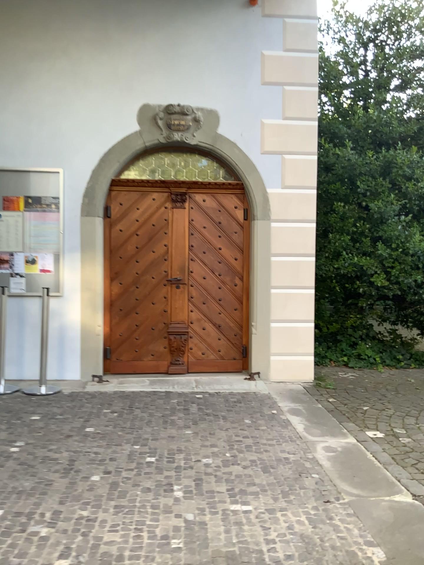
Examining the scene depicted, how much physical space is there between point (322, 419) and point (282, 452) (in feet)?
2.71

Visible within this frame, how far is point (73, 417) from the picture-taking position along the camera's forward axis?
12.3 feet

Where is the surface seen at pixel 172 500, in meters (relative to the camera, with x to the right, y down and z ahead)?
(-0.21, 1.20, 2.50)

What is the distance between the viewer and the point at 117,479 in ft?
8.96

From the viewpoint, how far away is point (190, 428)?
11.8 feet

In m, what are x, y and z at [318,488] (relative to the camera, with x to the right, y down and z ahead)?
(0.62, 1.23, 2.73)

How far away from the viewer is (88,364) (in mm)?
4887

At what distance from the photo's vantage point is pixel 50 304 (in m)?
4.66

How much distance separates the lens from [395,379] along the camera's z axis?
4812 mm

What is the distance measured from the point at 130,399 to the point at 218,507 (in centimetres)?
201

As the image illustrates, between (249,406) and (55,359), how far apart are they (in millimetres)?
1985

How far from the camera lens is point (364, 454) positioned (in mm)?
3232

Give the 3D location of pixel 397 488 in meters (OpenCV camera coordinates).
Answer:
(1.10, 1.25, 2.77)

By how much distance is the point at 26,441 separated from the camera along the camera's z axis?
10.6 feet

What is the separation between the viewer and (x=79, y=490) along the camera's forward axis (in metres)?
2.59

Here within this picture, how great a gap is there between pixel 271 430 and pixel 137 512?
1.51m
